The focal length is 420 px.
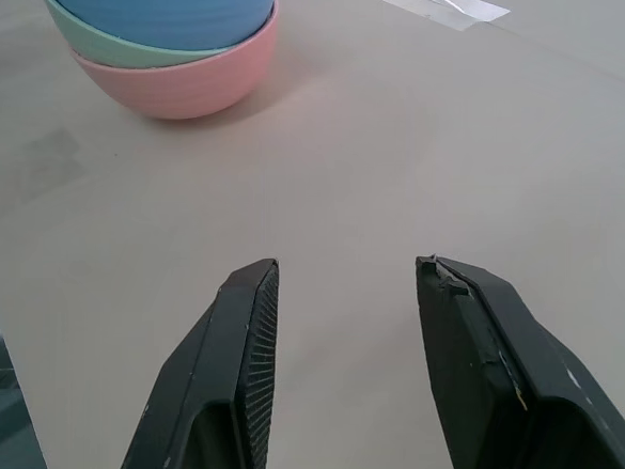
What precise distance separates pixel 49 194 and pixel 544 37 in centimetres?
38.2

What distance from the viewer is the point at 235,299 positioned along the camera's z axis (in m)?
0.075

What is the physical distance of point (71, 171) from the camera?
0.275 metres

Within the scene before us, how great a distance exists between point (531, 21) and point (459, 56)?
8.4cm

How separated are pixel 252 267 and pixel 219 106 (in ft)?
0.646

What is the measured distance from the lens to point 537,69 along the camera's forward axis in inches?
12.05

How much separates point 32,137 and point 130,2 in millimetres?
153

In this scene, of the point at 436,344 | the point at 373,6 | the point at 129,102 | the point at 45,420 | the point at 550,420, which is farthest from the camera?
the point at 373,6

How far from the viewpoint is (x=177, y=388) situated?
61 millimetres

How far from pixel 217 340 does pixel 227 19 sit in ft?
0.679

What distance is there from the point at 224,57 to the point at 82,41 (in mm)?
76

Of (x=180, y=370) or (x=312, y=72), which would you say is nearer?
(x=180, y=370)

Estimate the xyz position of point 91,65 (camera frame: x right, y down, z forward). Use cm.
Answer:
(-12.5, -9.6, 23.4)

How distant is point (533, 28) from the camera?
0.340 metres

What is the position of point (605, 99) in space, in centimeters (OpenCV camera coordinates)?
(20.0, -9.2, 28.3)

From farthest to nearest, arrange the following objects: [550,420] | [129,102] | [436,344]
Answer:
[129,102] → [436,344] → [550,420]

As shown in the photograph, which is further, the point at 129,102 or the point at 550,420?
the point at 129,102

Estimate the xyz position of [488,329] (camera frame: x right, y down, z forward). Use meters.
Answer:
(0.028, 0.015, 0.066)

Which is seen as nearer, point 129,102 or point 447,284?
point 447,284

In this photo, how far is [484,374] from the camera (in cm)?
6.1

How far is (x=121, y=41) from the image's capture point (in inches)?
8.55

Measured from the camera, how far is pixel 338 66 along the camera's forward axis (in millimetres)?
319

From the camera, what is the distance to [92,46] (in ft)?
0.732
